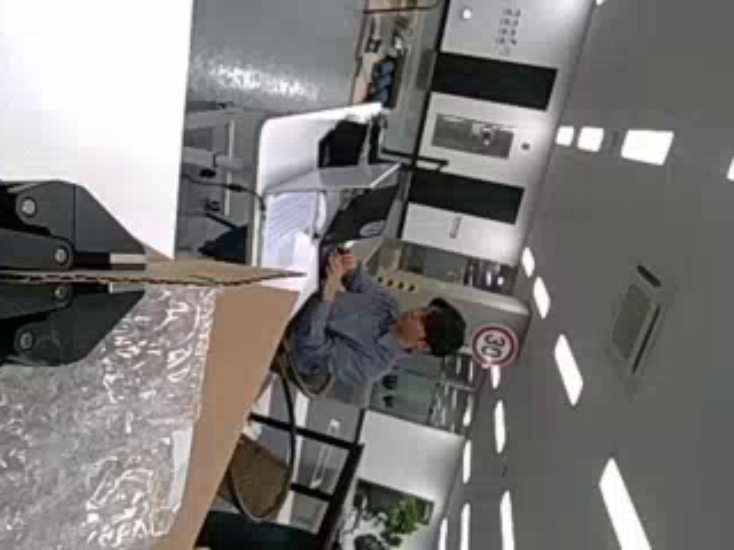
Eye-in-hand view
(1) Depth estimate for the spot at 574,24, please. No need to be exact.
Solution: 864 cm.
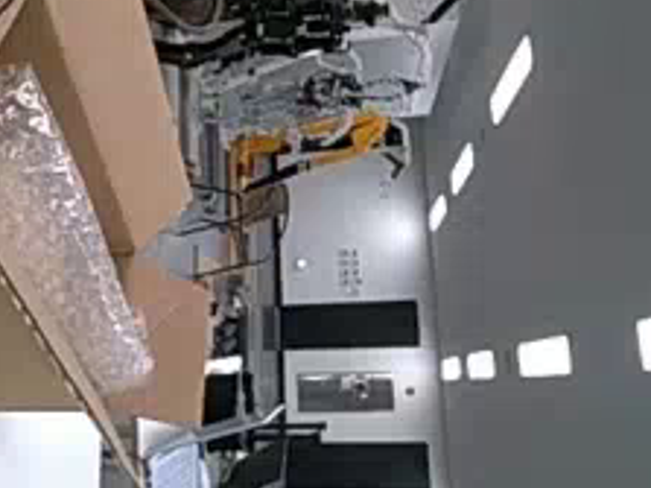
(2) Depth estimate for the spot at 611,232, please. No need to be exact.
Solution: 413 cm.
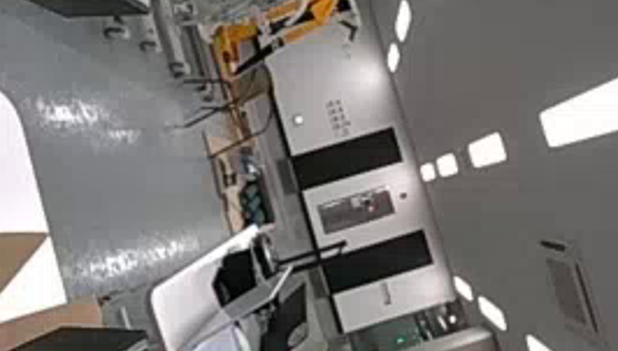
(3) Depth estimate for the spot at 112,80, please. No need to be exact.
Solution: 330 cm.
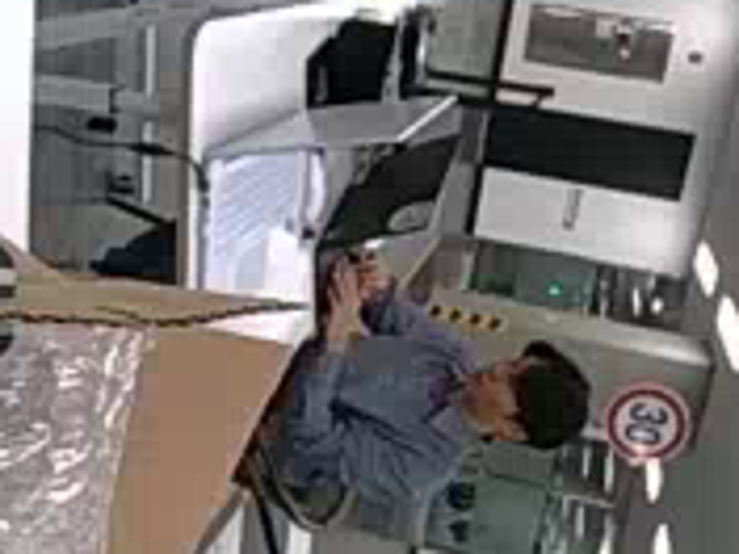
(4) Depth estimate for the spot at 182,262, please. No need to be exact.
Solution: 108 cm.
